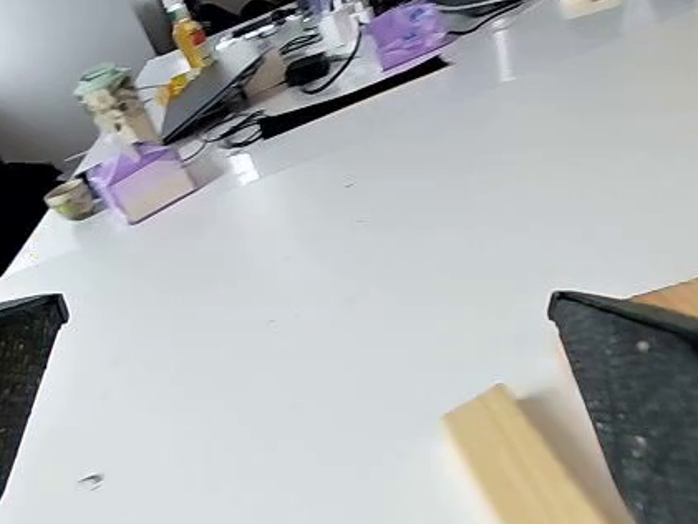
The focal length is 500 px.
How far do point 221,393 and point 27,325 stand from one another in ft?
0.837

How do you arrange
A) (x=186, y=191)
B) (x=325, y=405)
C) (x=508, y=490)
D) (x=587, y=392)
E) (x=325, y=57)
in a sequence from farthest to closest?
(x=325, y=57) > (x=186, y=191) > (x=325, y=405) > (x=508, y=490) > (x=587, y=392)

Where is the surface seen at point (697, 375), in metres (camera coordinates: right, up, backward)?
(0.041, -0.014, -0.065)

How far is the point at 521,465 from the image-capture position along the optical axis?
21.5cm

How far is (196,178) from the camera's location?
2.286 feet

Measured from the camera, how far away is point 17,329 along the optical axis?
3.02 inches

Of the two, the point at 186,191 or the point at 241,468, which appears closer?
the point at 241,468

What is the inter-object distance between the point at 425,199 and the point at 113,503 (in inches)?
13.59

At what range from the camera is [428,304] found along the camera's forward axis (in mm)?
346

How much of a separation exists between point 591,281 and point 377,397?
0.491 feet

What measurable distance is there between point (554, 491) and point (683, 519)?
15.0cm

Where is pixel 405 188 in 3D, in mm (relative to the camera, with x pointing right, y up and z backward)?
(54, 72, -502)

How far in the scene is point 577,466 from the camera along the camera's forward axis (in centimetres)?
22.8

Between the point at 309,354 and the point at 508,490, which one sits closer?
the point at 508,490

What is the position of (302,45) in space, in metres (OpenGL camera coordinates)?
(-0.101, 0.461, -1.077)

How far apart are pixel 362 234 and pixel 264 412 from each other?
0.200 m

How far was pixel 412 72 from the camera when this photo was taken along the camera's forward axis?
803 millimetres

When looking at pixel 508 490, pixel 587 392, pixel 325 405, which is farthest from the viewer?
pixel 325 405

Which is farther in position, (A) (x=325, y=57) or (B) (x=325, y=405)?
(A) (x=325, y=57)

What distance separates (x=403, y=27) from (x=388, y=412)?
68.9cm

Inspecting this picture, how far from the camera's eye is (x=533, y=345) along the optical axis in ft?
0.966

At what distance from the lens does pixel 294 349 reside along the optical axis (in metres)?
0.342

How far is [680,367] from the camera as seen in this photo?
0.222 feet
